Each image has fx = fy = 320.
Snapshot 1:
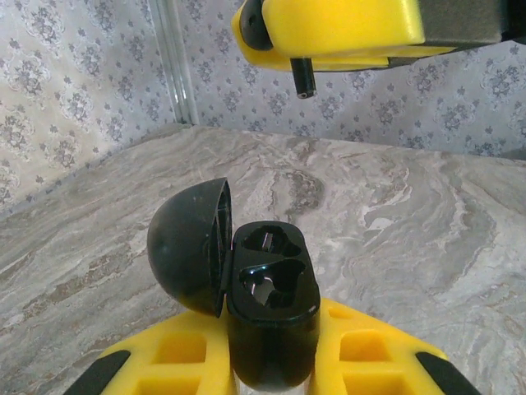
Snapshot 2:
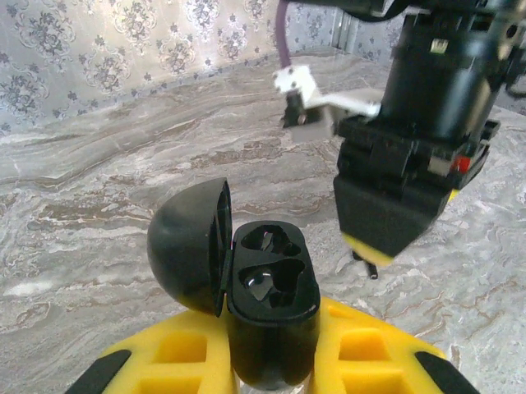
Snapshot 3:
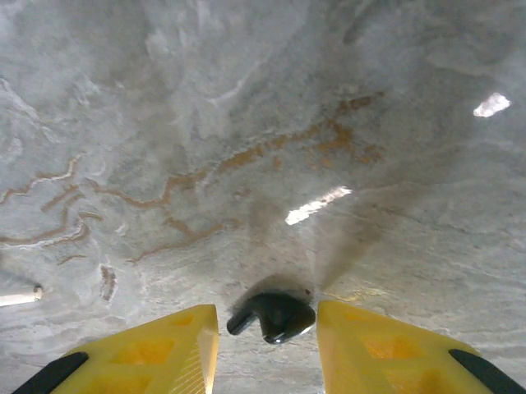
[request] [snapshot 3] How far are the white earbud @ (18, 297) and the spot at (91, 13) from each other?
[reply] Roughly 0.12 meters.
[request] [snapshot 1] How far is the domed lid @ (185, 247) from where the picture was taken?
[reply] About 0.06 meters from the camera.
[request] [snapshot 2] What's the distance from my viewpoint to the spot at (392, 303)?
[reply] About 0.26 meters from the camera.
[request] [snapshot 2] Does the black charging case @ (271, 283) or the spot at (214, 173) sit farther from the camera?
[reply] Probably the spot at (214, 173).
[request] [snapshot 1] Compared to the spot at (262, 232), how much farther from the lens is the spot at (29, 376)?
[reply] It's 0.18 meters farther away.
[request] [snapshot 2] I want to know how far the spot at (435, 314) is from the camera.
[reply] The camera is 0.25 meters from the spot at (435, 314).
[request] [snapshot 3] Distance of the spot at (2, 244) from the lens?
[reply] Approximately 0.12 meters.
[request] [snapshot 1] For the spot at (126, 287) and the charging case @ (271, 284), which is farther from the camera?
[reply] The spot at (126, 287) is further away.
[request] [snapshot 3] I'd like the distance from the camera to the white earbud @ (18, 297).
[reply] Approximately 0.13 meters.
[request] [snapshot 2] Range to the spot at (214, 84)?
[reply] Estimated at 0.54 meters.
